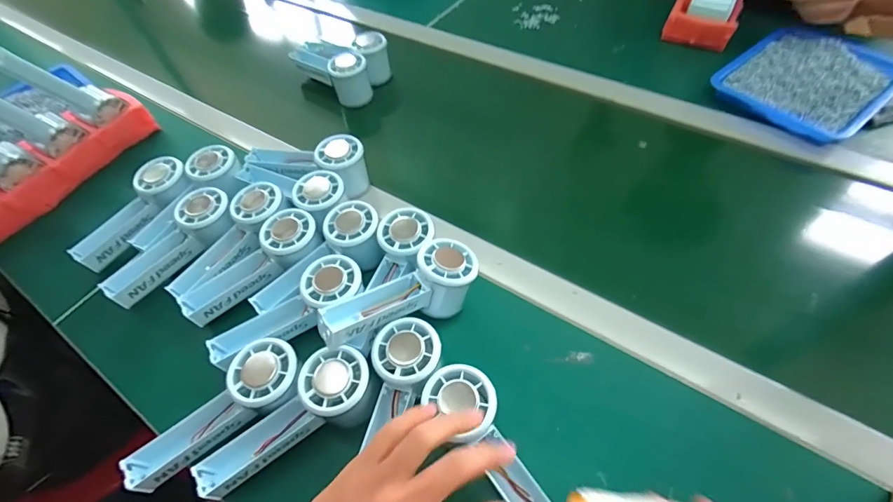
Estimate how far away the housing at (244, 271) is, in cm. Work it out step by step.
Opposite edges: (183, 315), (313, 217)
Physical span ~ 16.8 cm
Span in pixels = sqrt((313 - 183)**2 + (315 - 217)**2) = 163 px
Focal length ~ 420 px
Distance = focal length * physical span / span in pixels = 420 * 16.8 / 163 = 43.3 cm
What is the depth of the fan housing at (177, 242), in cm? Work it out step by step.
Opposite edges: (225, 193), (116, 303)
Physical span ~ 17.1 cm
Span in pixels = sqrt((225 - 116)**2 + (303 - 193)**2) = 155 px
Distance = focal length * physical span / span in pixels = 420 * 17.1 / 155 = 46.3 cm
